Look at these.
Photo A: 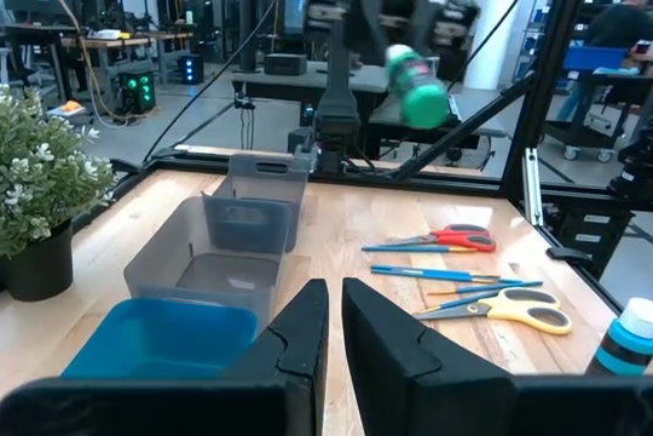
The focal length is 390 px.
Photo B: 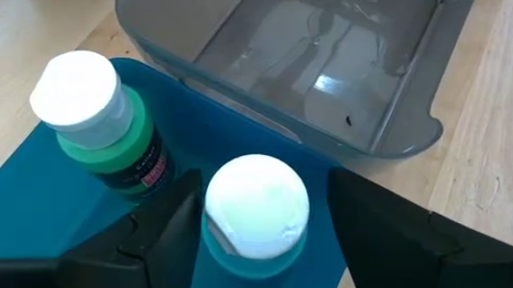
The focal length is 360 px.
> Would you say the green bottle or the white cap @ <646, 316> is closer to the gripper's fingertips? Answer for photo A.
green bottle
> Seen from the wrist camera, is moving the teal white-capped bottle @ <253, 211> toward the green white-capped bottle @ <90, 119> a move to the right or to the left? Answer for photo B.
left
